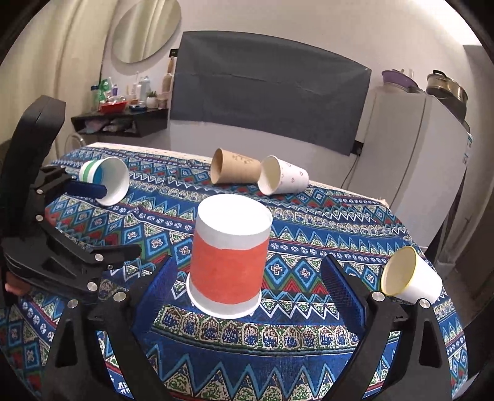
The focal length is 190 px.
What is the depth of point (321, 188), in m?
0.456
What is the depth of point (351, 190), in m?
1.056
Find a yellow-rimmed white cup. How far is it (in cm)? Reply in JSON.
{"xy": [397, 283], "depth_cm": 18.0}
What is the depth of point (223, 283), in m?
0.129
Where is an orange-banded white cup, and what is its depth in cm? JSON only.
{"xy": [232, 224], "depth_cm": 12.0}
